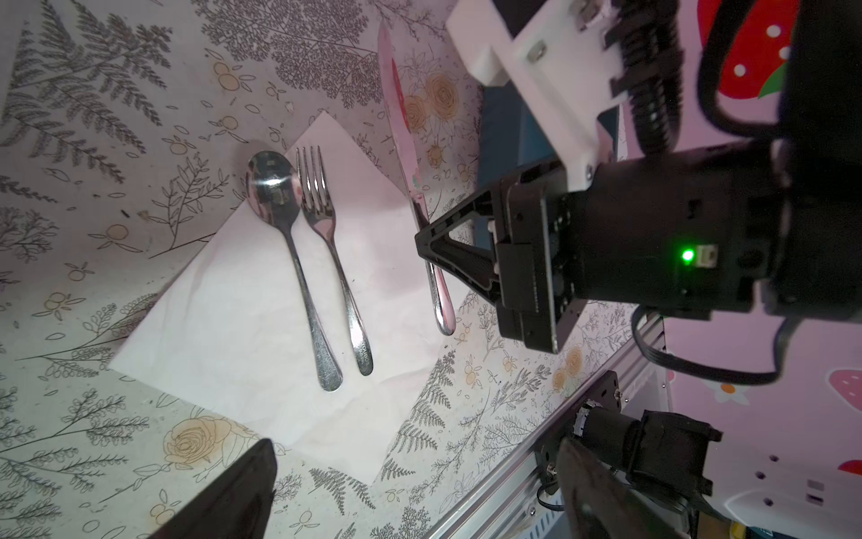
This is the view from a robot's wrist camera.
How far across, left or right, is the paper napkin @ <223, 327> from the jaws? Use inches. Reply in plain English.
4.8 inches to the left, roughly.
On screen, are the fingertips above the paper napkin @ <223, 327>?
No.
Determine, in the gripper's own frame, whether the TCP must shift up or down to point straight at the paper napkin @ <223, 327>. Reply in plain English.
The gripper should go down.
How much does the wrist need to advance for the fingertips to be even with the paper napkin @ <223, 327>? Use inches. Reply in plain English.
3.9 inches ahead.
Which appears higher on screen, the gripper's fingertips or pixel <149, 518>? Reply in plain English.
The gripper's fingertips are higher in the image.
